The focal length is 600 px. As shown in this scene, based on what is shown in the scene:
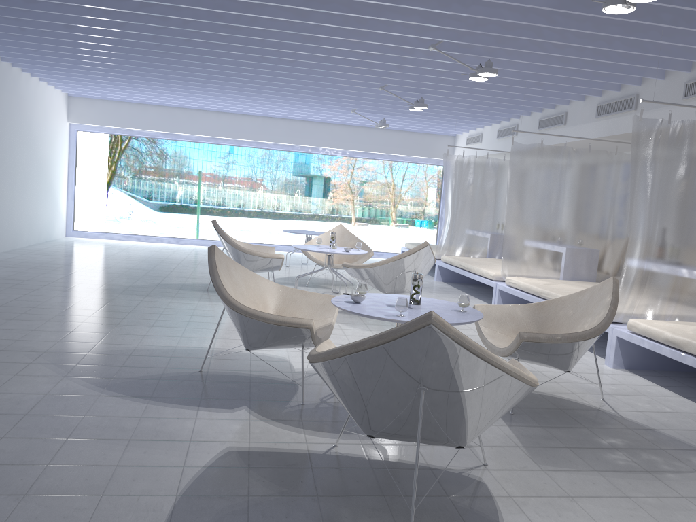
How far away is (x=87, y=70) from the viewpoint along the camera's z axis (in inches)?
307

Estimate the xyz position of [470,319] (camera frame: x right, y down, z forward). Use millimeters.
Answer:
(616, 297, 3043)

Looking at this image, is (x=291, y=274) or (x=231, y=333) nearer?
(x=231, y=333)

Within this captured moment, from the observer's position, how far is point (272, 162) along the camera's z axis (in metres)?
12.8

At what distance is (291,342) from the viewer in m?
3.17

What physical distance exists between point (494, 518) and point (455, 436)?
32 cm

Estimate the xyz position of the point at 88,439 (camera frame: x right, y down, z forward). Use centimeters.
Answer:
(-109, 75, 252)

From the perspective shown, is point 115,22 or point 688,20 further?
point 115,22

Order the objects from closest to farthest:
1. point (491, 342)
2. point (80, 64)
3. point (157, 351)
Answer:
point (491, 342) → point (157, 351) → point (80, 64)

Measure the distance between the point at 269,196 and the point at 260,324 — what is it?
1005cm

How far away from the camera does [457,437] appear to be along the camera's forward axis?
2183mm

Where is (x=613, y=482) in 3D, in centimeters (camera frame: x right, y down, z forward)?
(111, 93, 253)

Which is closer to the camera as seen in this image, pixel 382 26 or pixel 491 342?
pixel 491 342

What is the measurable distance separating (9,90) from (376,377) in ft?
26.0

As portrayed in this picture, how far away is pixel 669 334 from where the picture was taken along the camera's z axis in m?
3.92

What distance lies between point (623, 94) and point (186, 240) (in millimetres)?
7720

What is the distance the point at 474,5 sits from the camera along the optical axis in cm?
427

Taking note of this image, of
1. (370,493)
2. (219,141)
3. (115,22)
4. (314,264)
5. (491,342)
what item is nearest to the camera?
(370,493)

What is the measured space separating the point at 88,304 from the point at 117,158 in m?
7.96

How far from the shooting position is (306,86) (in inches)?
312

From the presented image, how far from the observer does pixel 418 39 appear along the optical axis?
17.3ft

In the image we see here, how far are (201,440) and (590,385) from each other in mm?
2633

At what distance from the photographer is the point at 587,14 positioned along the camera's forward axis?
4.06 meters
